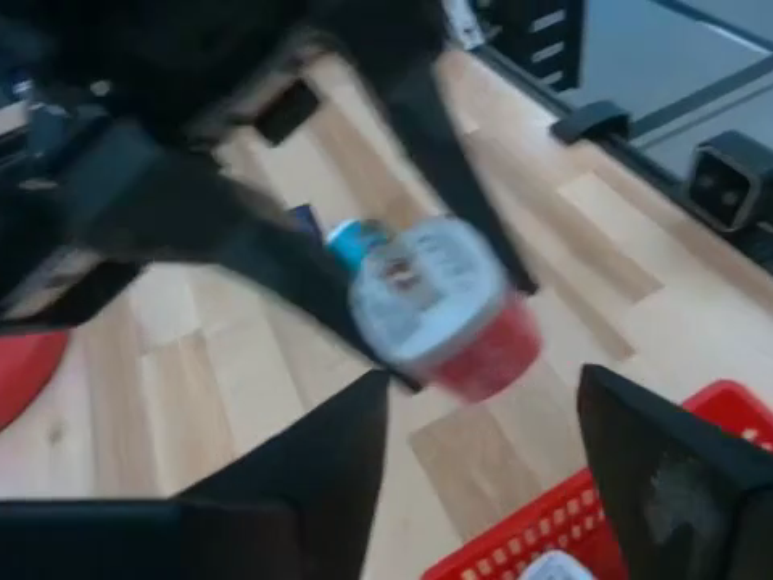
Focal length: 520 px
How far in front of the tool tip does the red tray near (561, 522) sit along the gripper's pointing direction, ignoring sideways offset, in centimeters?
7.1cm from the fingertips.
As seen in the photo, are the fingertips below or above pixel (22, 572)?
In the photo, the fingertips are above pixel (22, 572).
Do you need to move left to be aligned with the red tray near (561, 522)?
no
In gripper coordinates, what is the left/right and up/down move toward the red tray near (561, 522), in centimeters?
Go 3.8cm to the right and 10.4cm down.
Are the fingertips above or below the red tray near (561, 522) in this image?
The fingertips appear above the red tray near (561, 522) in the image.
